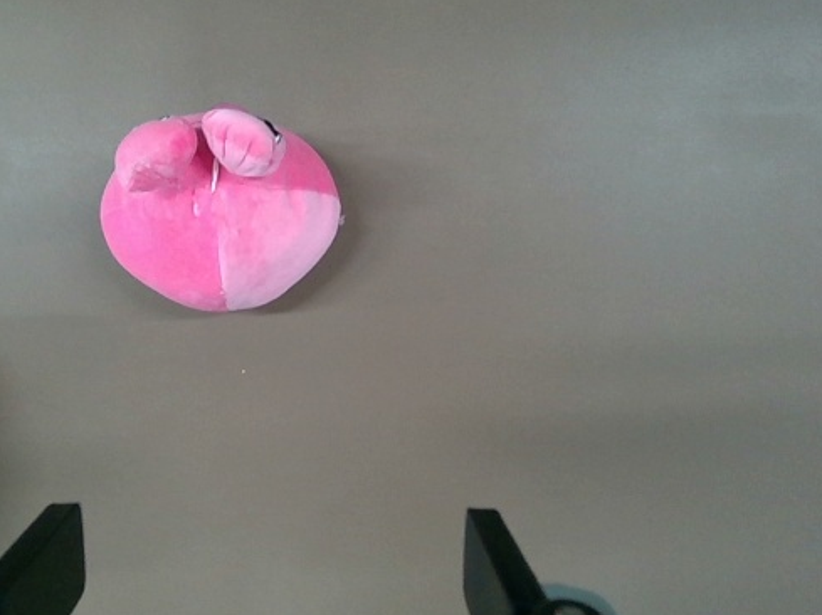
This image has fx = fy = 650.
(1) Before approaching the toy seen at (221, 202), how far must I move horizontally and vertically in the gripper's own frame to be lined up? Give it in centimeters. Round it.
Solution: left 6; up 9
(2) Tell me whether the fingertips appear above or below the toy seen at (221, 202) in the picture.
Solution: below
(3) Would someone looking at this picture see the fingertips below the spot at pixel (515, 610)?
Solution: no
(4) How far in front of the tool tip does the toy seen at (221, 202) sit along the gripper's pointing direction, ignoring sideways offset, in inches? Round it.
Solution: 12
